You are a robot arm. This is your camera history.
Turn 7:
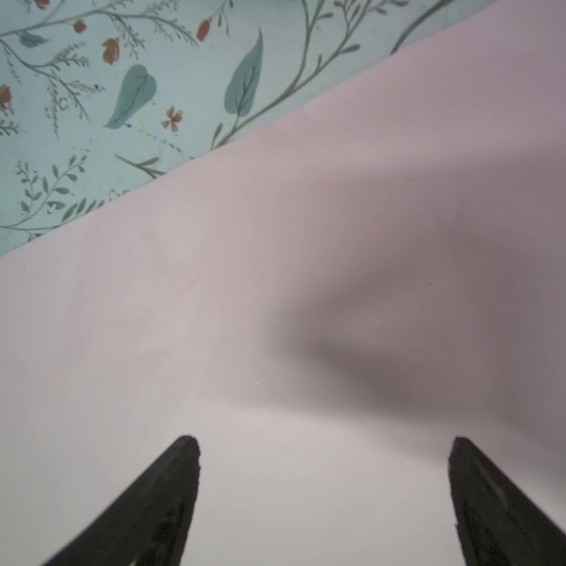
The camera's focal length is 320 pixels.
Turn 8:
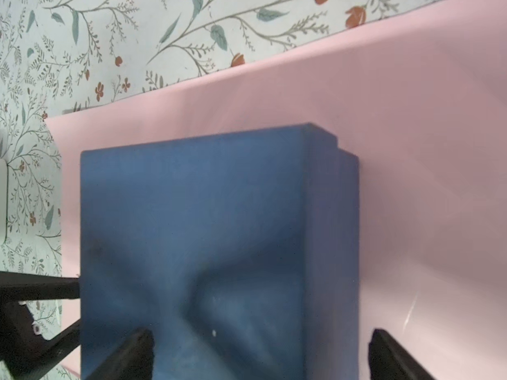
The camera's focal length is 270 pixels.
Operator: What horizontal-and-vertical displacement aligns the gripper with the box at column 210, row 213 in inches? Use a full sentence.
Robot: Aligning the claw with the box at column 210, row 213 in the gripper's own frame takes 0.7 in left and 1.4 in up.
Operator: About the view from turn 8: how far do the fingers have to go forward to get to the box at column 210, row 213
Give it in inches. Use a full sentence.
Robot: The fingertips would draw level with the box at column 210, row 213 after a forward move of 0.8 in.
